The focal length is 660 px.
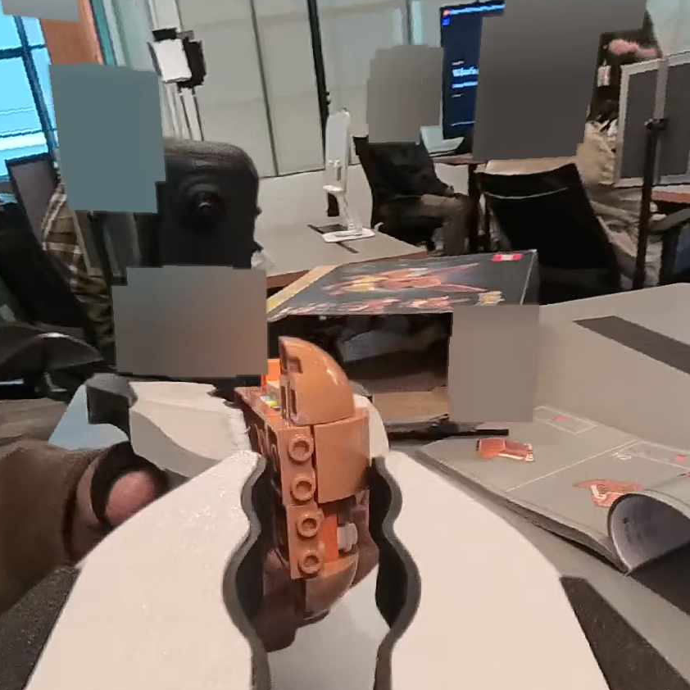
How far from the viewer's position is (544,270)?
220.5 centimetres

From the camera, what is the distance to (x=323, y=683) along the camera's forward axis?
0.883 feet

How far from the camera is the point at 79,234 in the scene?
80.32 inches

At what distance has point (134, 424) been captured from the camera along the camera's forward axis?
0.604 feet

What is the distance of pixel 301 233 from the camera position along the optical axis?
8.841 ft

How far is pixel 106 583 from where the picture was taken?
85 mm

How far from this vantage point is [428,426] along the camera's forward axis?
1.659 feet

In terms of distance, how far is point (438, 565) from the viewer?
9.2cm

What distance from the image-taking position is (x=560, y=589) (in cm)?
8.8
